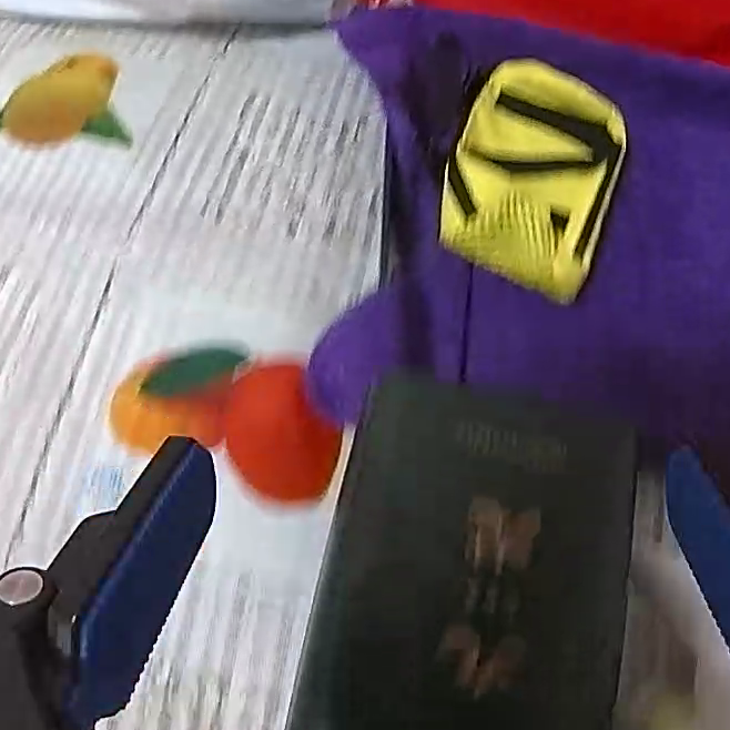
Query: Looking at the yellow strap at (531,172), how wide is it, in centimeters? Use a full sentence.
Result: To fit around the yellow strap at (531,172), the fingers should spread 7.2 centimeters.
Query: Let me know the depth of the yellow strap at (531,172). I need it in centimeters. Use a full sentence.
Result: The estimated depth of the yellow strap at (531,172) from the camera is 28.4 centimeters.
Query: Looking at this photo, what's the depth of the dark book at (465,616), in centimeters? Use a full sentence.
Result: The range from the camera to the dark book at (465,616) is 14.7 centimeters.
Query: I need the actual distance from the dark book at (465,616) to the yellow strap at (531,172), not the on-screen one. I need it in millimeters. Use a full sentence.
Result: Taking depth into account, the dark book at (465,616) and the yellow strap at (531,172) are 186 millimeters apart.
